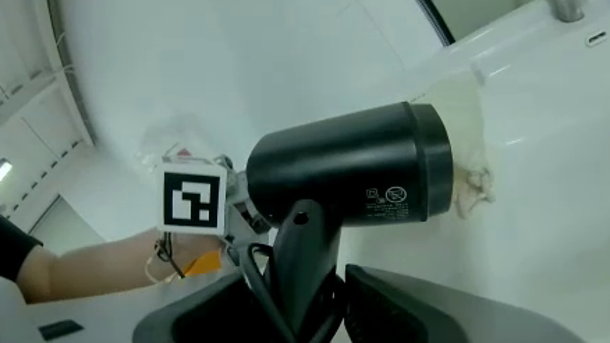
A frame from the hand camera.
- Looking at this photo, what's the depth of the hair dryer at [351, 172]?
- 10.9 centimetres
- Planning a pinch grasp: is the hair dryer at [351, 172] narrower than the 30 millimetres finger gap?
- no
